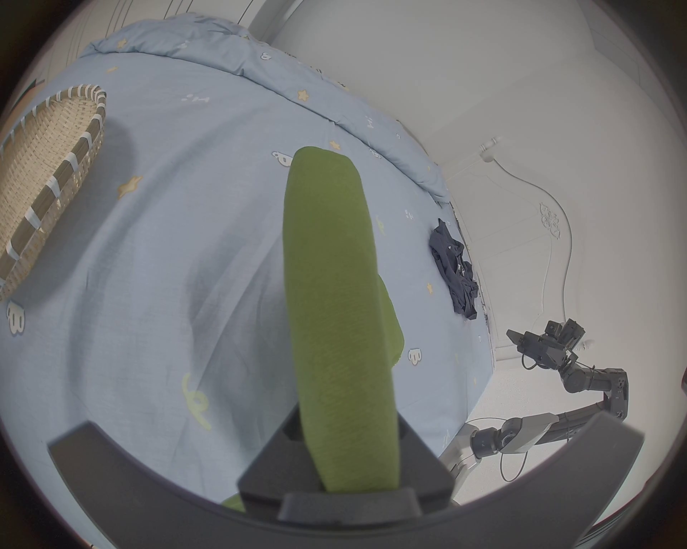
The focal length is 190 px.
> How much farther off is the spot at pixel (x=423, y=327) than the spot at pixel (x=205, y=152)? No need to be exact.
21 centimeters
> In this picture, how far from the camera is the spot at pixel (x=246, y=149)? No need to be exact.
24 centimeters
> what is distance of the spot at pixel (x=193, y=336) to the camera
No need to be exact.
14 centimeters
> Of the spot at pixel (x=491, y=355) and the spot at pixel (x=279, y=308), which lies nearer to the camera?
the spot at pixel (x=279, y=308)
